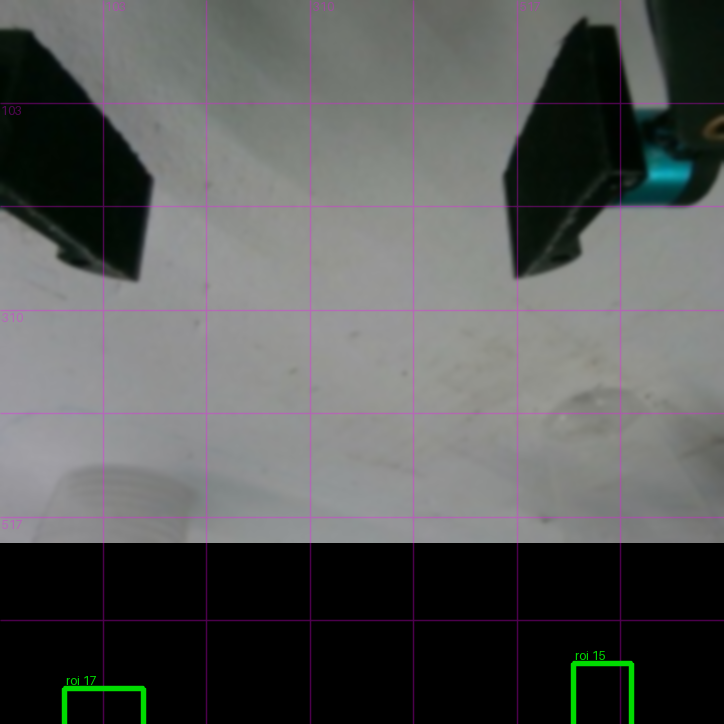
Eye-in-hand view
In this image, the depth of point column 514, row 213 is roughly 92 mm.
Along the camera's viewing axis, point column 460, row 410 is 218 mm out.
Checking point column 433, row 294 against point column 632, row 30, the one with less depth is point column 632, row 30.
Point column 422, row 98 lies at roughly 121 mm from the camera.
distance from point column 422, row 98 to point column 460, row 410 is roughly 146 mm
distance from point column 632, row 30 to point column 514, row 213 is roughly 55 mm
